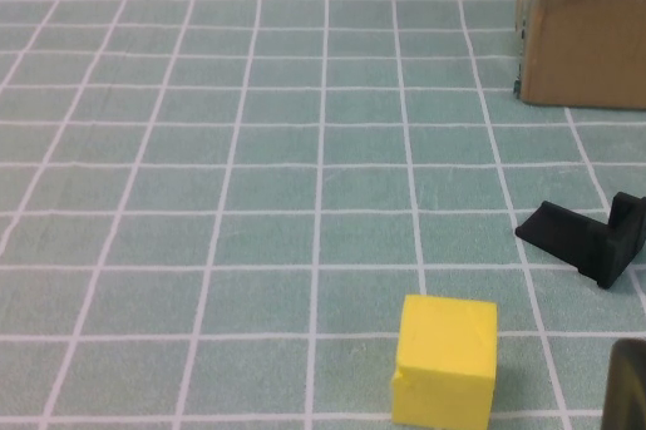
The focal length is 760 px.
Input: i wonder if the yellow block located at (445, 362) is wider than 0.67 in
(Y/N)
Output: Y.
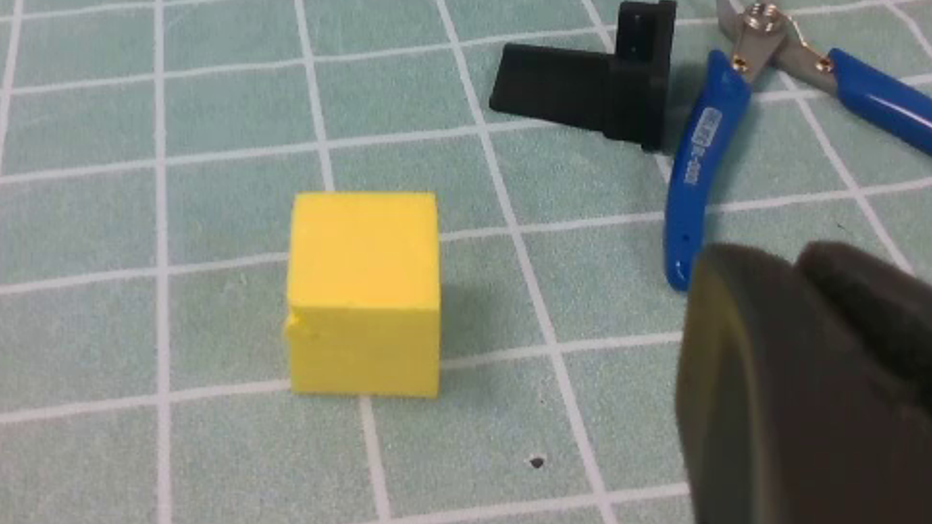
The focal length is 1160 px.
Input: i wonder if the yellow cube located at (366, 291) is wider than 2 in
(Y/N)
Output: N.
